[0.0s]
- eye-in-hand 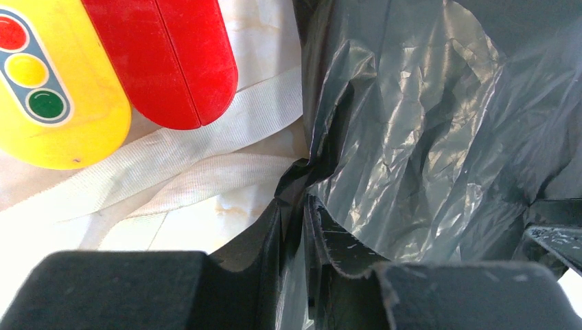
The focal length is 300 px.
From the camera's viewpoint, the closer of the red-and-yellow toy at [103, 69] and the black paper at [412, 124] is the red-and-yellow toy.
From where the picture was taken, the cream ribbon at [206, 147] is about 14.4 centimeters away.
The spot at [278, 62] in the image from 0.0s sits 14.6 centimeters from the camera.
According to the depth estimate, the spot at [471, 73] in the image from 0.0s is 20.6 centimeters from the camera.
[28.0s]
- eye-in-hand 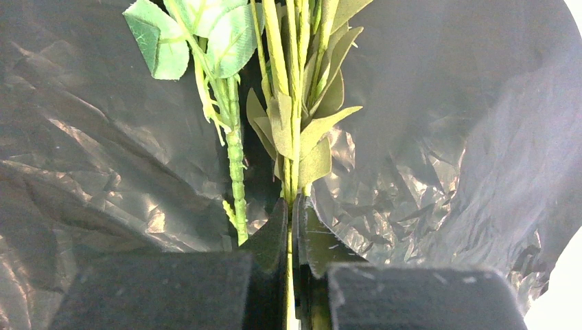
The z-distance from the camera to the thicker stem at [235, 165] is 13.6 centimeters.
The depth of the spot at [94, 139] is 12.0 centimeters.
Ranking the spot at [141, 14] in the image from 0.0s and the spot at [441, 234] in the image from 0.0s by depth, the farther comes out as the spot at [441, 234] in the image from 0.0s.
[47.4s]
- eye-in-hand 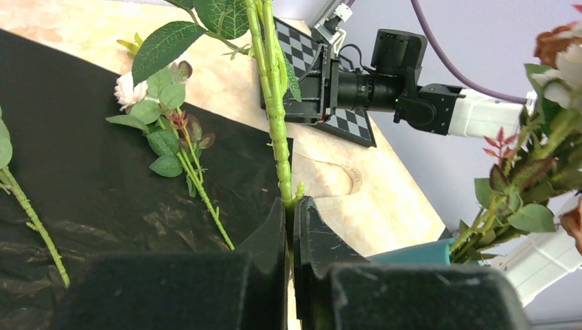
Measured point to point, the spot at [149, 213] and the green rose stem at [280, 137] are 30.7 centimeters apart.
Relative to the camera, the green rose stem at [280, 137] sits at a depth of 12.5 centimeters.
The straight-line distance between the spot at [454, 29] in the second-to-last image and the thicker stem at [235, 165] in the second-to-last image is 15.8 centimeters.
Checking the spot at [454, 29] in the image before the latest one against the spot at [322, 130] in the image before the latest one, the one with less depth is the spot at [322, 130] in the image before the latest one.
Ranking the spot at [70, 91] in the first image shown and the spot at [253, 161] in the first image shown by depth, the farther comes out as the spot at [253, 161] in the first image shown.
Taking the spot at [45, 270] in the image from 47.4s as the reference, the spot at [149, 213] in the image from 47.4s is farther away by 8.1 centimeters.
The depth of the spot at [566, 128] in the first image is 28.7 centimeters.
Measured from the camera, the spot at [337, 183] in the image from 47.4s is 60.3 centimeters away.
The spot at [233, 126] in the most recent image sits 51.5 centimeters from the camera.
